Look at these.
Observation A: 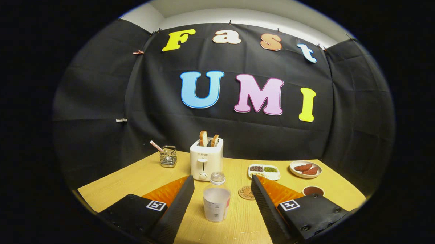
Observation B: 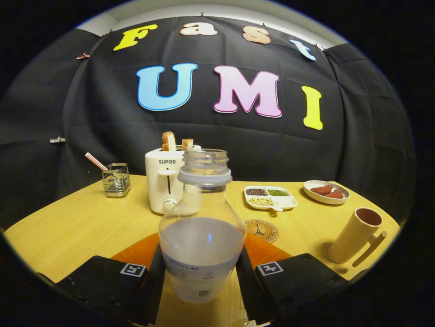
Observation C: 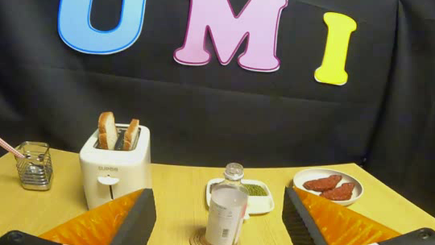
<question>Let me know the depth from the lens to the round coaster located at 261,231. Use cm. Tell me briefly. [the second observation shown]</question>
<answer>Maybe 25.6 centimeters.</answer>
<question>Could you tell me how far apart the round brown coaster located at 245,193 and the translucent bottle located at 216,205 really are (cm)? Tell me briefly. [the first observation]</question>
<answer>My estimate is 21.8 centimeters.</answer>
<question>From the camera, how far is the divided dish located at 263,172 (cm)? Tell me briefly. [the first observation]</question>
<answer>Approximately 47.7 centimeters.</answer>
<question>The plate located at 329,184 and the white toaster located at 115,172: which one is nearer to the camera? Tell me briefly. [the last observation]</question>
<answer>It's the white toaster.</answer>
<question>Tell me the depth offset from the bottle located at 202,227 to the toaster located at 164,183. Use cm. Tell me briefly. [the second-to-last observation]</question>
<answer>Approximately 20.1 centimeters.</answer>
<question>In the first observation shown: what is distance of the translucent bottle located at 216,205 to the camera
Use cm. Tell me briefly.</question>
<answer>Estimated at 17.4 centimeters.</answer>
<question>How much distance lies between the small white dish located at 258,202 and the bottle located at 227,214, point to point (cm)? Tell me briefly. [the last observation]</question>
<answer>Somewhere around 22.4 centimeters.</answer>
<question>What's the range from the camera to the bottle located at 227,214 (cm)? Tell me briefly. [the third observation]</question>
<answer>Its depth is about 37.2 centimeters.</answer>
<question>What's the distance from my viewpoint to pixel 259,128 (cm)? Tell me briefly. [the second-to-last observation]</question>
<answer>Estimated at 65.9 centimeters.</answer>
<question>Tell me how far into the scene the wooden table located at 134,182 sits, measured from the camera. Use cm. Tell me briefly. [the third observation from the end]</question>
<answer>Around 33.5 centimeters.</answer>
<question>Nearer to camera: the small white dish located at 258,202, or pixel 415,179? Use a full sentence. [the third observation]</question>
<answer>The small white dish located at 258,202 is the nearer one.</answer>
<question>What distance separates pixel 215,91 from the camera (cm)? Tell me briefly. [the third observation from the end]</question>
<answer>Estimated at 77.0 centimeters.</answer>
